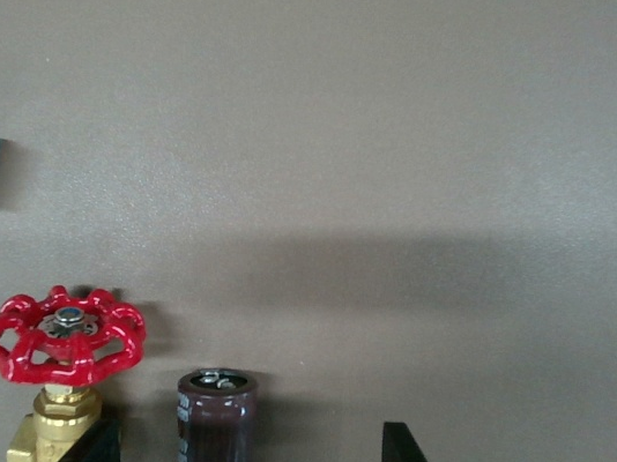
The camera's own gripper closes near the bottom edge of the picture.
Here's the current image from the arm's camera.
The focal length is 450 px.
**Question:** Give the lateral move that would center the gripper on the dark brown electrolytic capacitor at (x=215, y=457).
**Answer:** left: 1.2 cm

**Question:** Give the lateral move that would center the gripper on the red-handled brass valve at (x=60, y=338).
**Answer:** left: 5.8 cm

